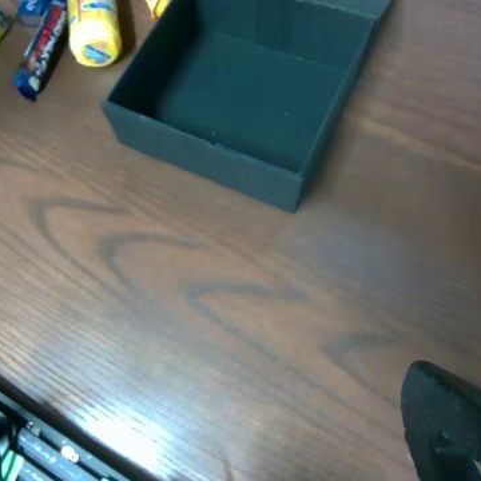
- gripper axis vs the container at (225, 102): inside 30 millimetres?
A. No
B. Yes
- A
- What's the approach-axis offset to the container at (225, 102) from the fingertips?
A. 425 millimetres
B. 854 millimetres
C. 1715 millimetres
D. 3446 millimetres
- A
